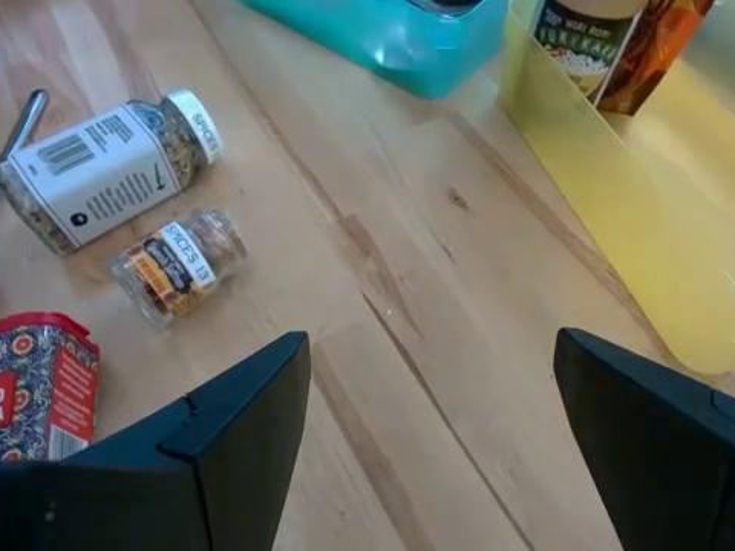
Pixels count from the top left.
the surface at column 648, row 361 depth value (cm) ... 8.8
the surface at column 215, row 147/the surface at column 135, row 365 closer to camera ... surface at column 135, row 365
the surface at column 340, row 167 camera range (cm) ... 31.9
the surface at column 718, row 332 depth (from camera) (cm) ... 21.3
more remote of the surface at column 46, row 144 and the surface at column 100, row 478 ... surface at column 46, row 144
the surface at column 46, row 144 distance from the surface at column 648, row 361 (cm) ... 29.2
